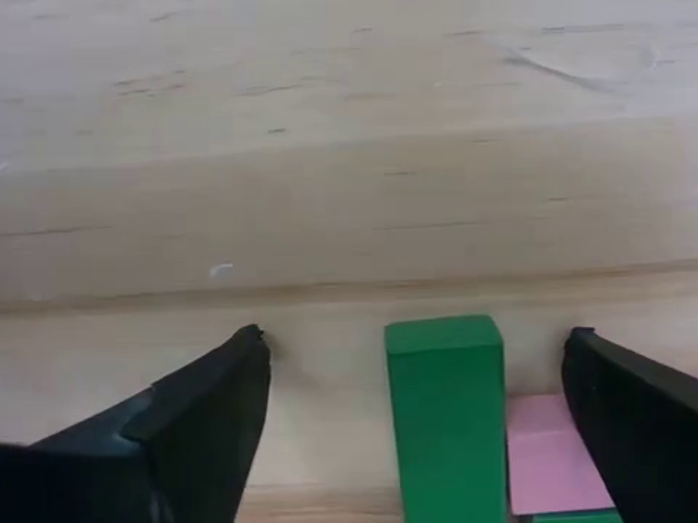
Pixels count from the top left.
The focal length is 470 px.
Sliding the green block at (x=445, y=350) over to the pink block at (x=554, y=480) would move it in the image in this vertical direction: down.
If the pink block at (x=554, y=480) were picked up and set down at the green block at (x=445, y=350), it would have traveled across the image to the left.
